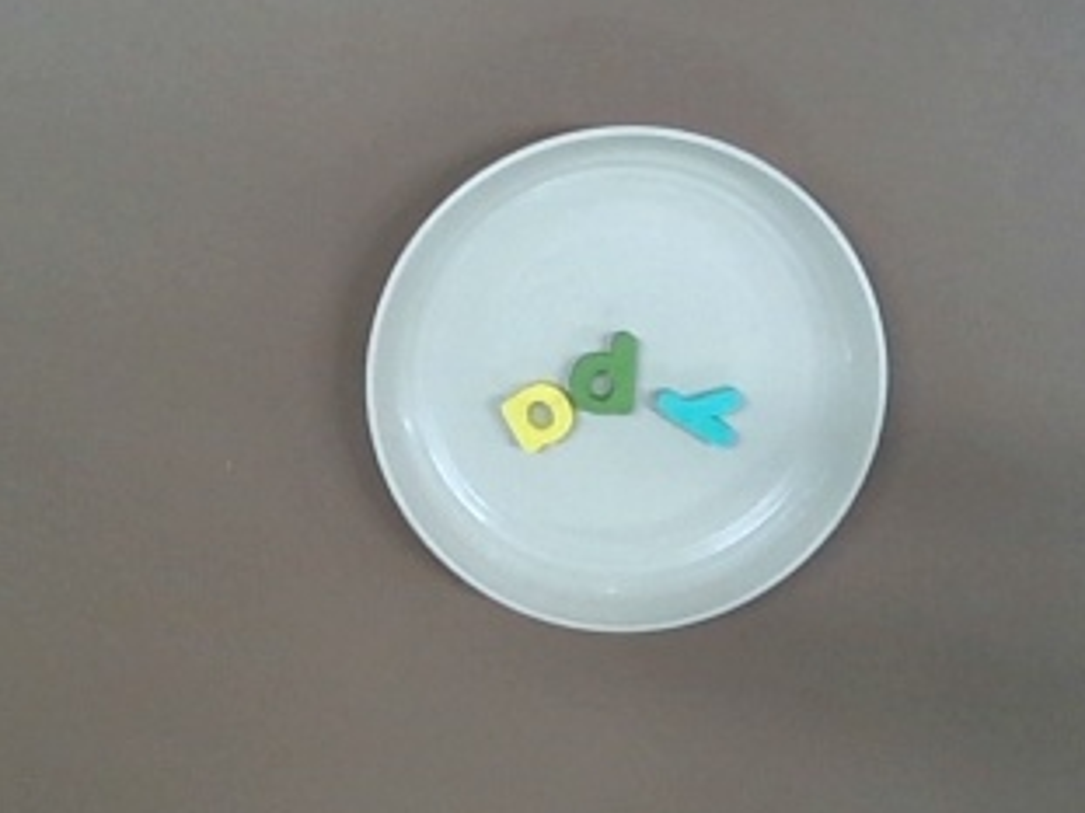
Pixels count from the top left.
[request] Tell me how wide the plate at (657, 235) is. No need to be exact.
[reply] Approx. 0.20 meters.
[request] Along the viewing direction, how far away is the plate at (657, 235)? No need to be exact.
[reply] Approx. 0.52 meters.
